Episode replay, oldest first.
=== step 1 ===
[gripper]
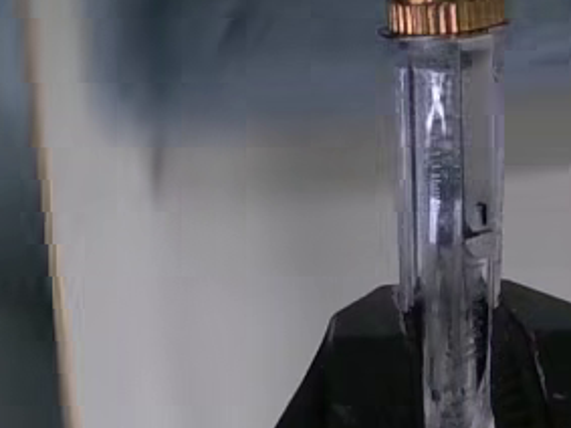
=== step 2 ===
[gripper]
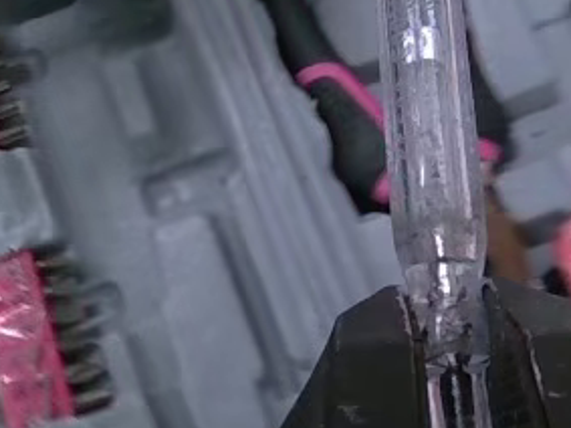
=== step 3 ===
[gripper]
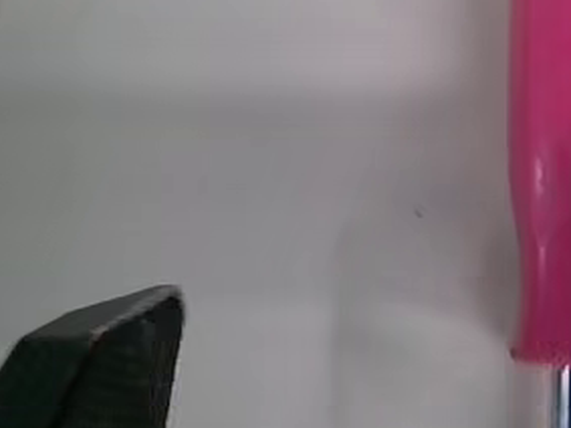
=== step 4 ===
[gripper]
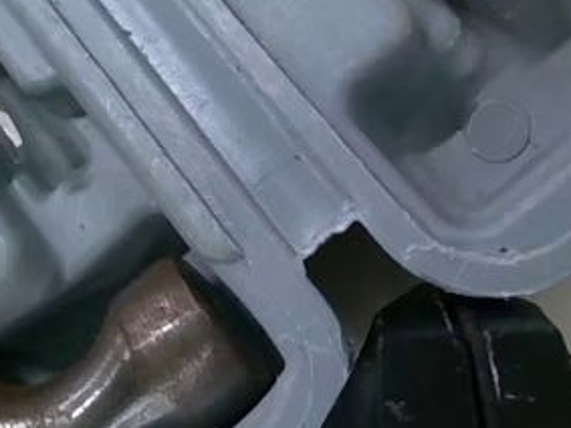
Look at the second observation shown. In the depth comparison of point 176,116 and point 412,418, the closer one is point 412,418.
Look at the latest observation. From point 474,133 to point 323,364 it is 3.6 centimeters.
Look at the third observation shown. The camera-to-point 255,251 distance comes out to 13.4 centimeters.
